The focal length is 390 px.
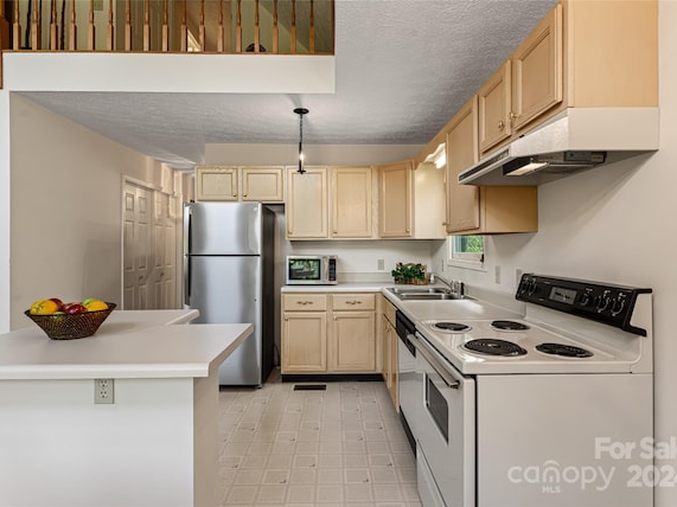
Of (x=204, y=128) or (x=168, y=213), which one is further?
(x=168, y=213)

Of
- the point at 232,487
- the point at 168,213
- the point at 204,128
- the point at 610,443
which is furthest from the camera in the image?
the point at 168,213

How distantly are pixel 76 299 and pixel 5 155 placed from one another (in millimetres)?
1374

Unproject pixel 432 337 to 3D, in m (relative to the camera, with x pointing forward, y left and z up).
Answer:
(1.75, -0.42, -0.38)

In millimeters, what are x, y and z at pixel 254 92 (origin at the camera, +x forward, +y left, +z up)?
(2858, 622, 1185)

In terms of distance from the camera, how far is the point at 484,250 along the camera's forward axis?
2.92 m

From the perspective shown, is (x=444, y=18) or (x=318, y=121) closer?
(x=444, y=18)

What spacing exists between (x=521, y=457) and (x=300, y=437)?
1764 millimetres

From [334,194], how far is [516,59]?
2.46 metres

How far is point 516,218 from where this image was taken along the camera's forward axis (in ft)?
7.20

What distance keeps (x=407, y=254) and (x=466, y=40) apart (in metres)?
2.51

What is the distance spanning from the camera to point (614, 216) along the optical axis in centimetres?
156

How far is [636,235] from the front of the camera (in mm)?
1446

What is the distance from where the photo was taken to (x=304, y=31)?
4815mm

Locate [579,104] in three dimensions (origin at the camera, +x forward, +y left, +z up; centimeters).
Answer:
(132, -82, 51)

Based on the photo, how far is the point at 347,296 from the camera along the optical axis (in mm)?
3727

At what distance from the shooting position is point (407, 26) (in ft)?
6.53

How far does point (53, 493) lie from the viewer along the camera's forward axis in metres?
1.34

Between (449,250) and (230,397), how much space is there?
245cm

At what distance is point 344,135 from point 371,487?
3053mm

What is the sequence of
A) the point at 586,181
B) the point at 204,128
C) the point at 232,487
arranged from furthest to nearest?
the point at 204,128, the point at 232,487, the point at 586,181

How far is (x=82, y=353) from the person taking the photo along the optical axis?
1344mm

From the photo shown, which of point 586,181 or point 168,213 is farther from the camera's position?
point 168,213
